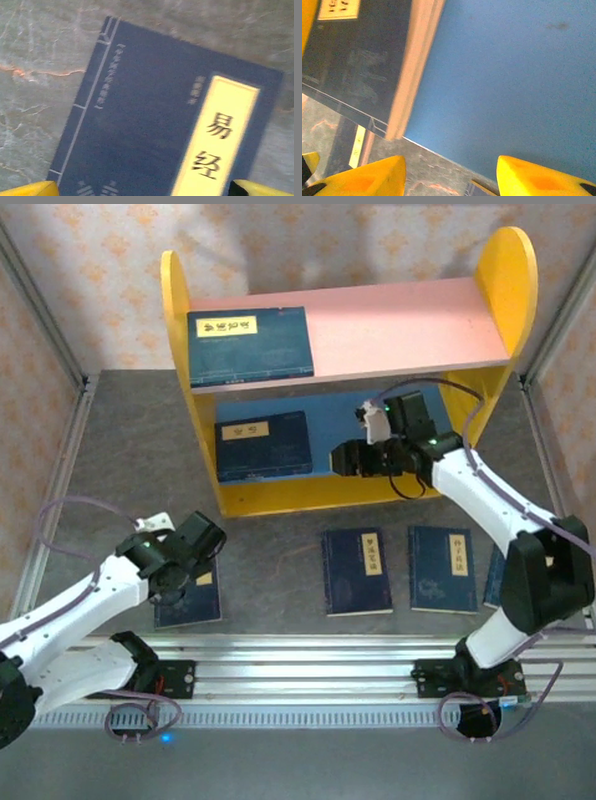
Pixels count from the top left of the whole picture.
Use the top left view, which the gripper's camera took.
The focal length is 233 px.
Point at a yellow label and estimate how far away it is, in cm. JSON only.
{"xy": [215, 142], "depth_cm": 16.6}
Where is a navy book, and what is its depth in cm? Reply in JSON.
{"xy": [152, 160], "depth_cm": 16.8}
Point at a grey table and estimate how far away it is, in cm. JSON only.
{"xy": [10, 53], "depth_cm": 17.6}
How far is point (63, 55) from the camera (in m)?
0.176
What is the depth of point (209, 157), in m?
0.166
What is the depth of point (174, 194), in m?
0.166
